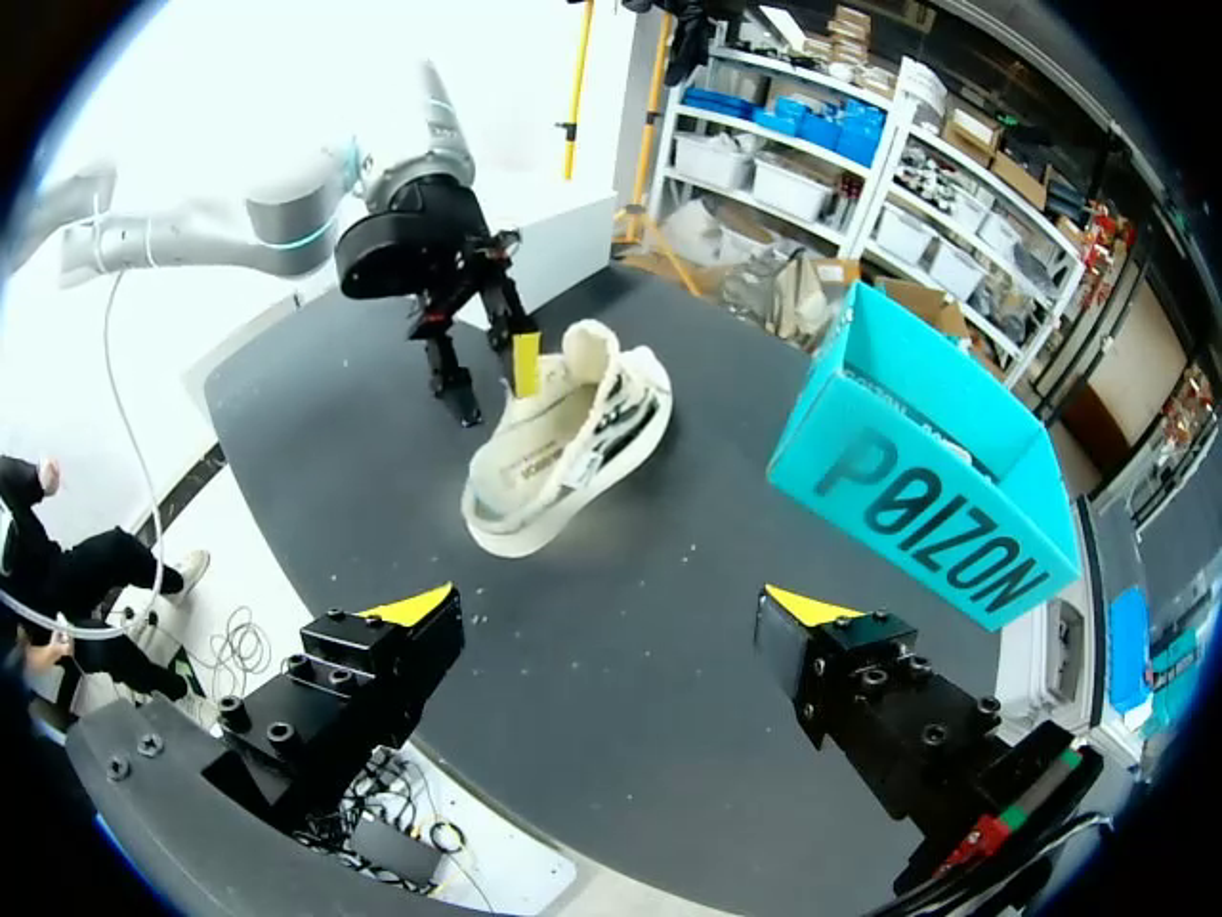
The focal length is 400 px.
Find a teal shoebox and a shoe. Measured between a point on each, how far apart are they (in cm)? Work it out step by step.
Teal shoebox: pixel (905, 447), depth ≈ 27.8 cm
Shoe: pixel (527, 453), depth ≈ 34.5 cm
Offset in the image plane ≈ 32.5 cm
Depth offset = 34.5 - 27.8 = 6.7 cm
Straight-line distance = √(offset in the image plane² + depth offset²) = √(32.5² + 6.7²) = 33.2 cm
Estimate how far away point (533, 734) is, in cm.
23.6
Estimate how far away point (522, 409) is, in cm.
33.5
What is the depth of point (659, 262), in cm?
221.1
